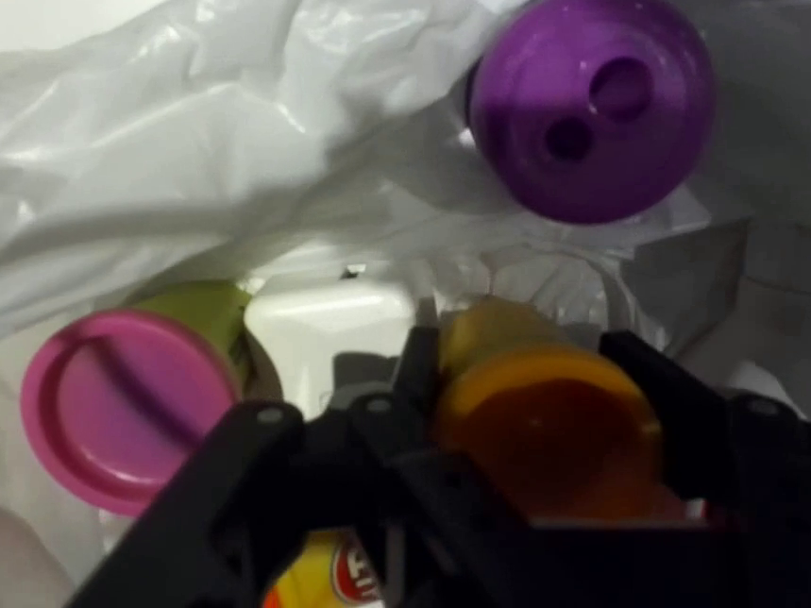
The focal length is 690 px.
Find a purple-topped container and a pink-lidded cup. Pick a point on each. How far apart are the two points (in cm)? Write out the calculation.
Purple-topped container: pixel (592, 102), depth ≈ 12.8 cm
Pink-lidded cup: pixel (129, 407), depth ≈ 15.7 cm
Gap across the image ≈ 11.5 cm
Depth gap = 15.7 − 12.8 = 2.9 cm
Straight-line distance = √(gap across the image² + depth gap²) = √(11.5² + 2.9²) = 11.9 cm
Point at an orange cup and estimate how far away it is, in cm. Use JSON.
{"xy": [544, 438], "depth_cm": 13.1}
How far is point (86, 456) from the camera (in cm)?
16.0
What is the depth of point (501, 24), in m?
0.139
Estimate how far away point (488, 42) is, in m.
0.139
